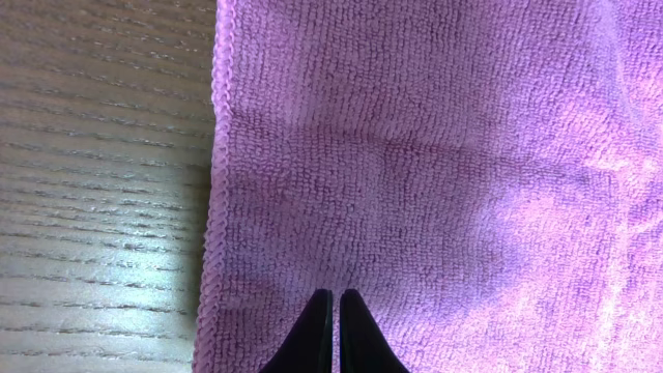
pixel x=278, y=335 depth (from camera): 10.0 centimetres
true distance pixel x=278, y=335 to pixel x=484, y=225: 7.3 centimetres
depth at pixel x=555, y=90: 10.9 centimetres
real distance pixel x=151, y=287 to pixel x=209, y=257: 1.8 centimetres
